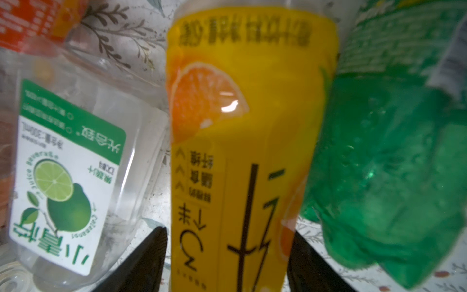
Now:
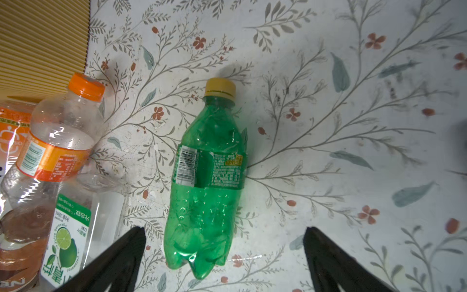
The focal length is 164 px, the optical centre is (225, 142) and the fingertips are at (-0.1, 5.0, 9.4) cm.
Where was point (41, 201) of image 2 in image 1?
out of view
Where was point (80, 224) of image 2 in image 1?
[95, 157]
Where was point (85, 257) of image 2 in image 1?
[112, 218]
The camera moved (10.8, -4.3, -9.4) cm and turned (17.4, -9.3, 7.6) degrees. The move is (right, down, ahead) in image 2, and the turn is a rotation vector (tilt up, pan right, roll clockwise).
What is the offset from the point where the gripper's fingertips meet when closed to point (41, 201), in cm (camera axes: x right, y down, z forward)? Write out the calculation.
Same point in image 1: out of view, so can't triangulate
Depth ~ 18.3 cm
Right of the camera ~ -20.6 cm
Down from the camera ~ 6.2 cm
Offset = (right, down, depth) - fingertips = (-20.6, 6.2, 18.3) - (-0.1, 5.0, 9.4) = (-20.5, 1.2, 8.9) cm
Between the fingers? no
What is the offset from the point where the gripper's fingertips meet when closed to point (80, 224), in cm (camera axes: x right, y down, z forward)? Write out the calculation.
Same point in image 1: (95, 157)
Lens distortion: small
Without the rotation = (95, 157) rotated by (-17.4, 9.3, -7.6) degrees = (131, 221)
Parallax in x = 131 - 80 = 51 px
Pixels from centre = 131 - 225 = -94 px
Depth = (focal length * move right - pixels from centre * move ahead) / parallax = (164 * 10.8 - (-94) * (-9.4)) / 51 = (1771.2 - 883.6) / 51 = 887.6 / 51 = 17.4 cm
Right of the camera ~ -15.4 cm
Down from the camera ~ 8.2 cm
Offset = (right, down, depth) - fingertips = (-15.4, 8.2, 17.4) - (-0.1, 5.0, 9.4) = (-15.3, 3.2, 8.0) cm
Between the fingers? no
